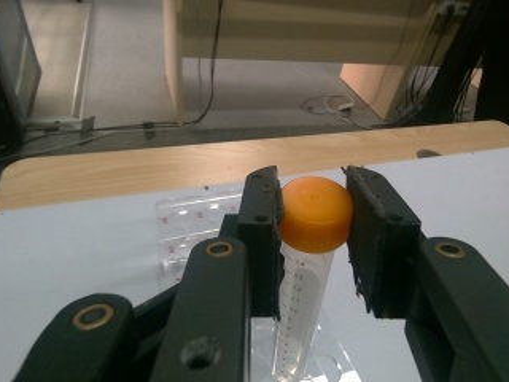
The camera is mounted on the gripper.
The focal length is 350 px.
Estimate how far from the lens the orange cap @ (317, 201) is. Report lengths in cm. about 9.5 centimetres
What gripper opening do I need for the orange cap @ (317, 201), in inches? about 0.7 inches
